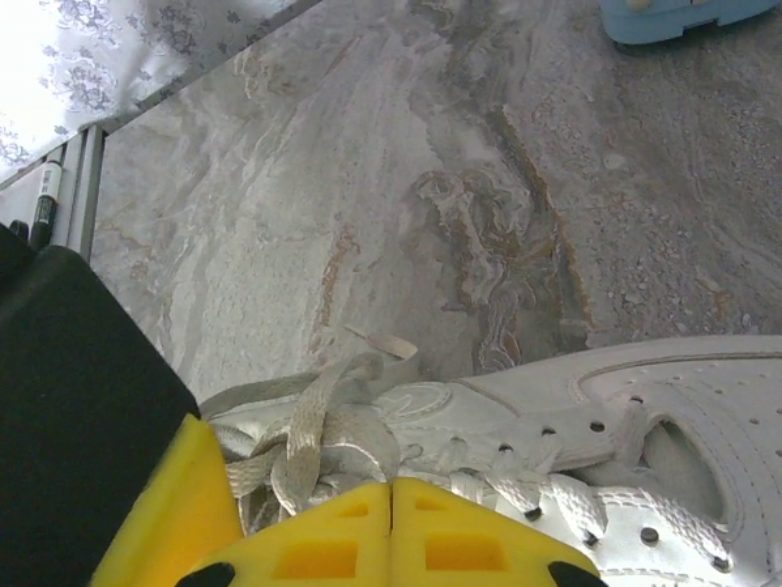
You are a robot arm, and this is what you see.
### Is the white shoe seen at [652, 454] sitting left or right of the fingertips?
Right

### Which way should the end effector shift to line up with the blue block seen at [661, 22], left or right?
Right

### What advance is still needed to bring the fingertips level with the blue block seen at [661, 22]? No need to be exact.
23 cm

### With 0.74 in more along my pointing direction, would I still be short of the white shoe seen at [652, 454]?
Yes

